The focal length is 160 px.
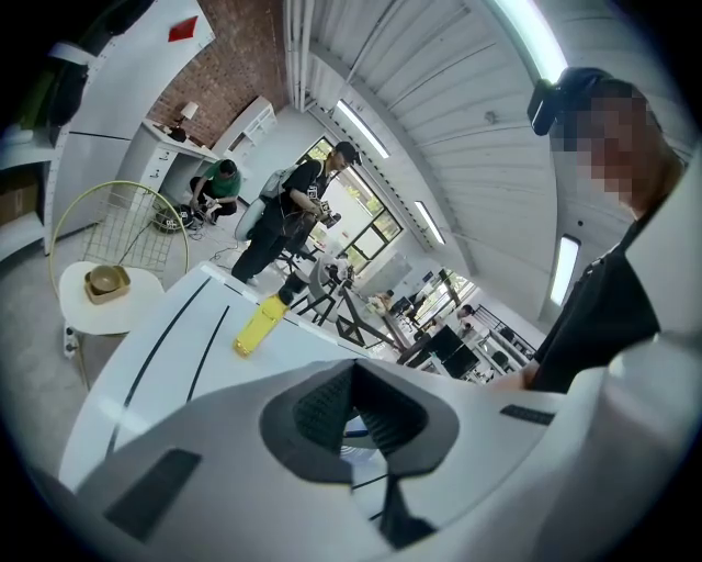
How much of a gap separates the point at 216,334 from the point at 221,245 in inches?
78.73

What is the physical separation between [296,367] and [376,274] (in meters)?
4.21

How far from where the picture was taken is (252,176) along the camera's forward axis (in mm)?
3043

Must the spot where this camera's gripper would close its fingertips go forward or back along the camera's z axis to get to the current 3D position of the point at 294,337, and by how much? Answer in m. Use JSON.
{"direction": "forward", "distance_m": 0.331}

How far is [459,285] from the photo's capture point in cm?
427.1

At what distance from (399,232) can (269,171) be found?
362.4 cm

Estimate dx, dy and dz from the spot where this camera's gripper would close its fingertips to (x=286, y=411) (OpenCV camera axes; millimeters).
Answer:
(-36, 3, -53)

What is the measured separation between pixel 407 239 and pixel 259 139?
13.975ft

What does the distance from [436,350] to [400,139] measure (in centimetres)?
324.6

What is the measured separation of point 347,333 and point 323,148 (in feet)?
13.93

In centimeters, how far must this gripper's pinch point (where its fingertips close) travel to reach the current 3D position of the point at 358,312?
148.8

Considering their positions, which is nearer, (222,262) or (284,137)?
(222,262)

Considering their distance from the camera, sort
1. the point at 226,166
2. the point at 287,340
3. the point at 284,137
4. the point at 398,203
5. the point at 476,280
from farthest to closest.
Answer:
the point at 398,203 > the point at 476,280 > the point at 284,137 > the point at 226,166 > the point at 287,340

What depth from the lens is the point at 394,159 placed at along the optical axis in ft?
9.47

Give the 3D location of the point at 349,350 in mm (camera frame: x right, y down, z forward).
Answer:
(-11, 275, 613)

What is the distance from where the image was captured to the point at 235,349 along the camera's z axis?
0.898ft

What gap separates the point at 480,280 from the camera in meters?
3.53

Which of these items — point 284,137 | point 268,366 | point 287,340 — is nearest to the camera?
point 268,366

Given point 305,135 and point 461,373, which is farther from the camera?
point 305,135

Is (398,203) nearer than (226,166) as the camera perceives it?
No

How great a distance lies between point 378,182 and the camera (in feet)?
12.62

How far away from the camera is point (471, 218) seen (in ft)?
8.10

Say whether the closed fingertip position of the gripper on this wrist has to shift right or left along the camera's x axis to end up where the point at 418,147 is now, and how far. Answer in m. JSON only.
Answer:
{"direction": "right", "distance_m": 1.022}

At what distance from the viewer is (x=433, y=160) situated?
208.7 centimetres

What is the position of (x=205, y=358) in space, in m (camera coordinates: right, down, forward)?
(-0.251, 0.135, 0.213)

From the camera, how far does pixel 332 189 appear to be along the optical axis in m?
3.90

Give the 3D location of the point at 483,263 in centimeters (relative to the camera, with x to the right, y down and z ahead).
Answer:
(295.4, -36.2, 316.7)
